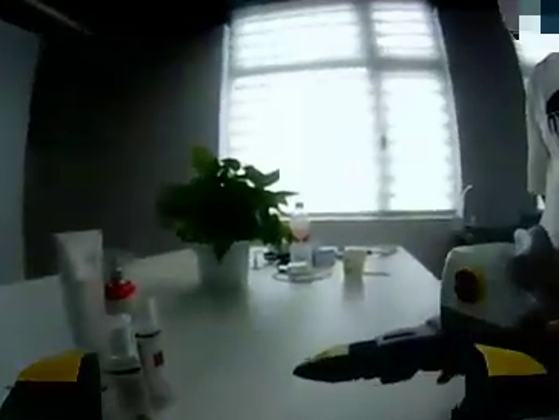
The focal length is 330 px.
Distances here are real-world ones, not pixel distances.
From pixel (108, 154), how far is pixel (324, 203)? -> about 1.86 m
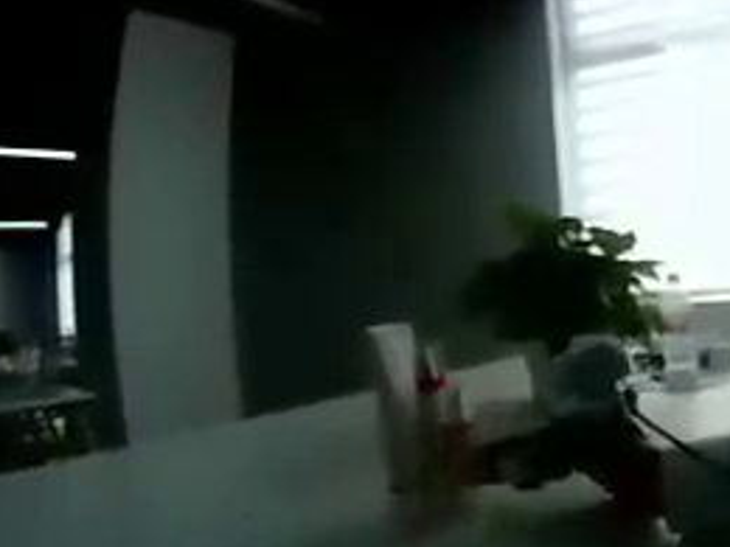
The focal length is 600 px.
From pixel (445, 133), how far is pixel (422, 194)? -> about 0.33 m
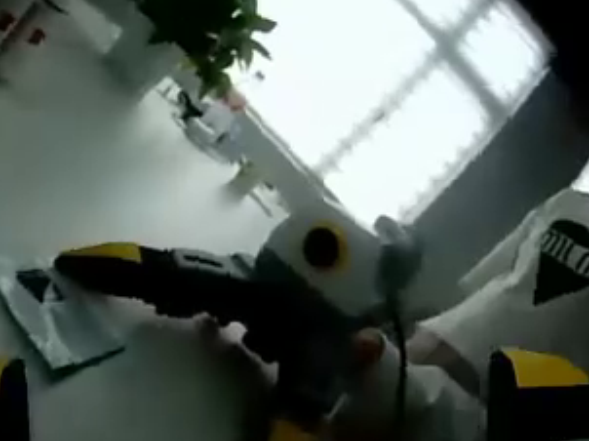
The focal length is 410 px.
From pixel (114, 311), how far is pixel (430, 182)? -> about 2.37 m
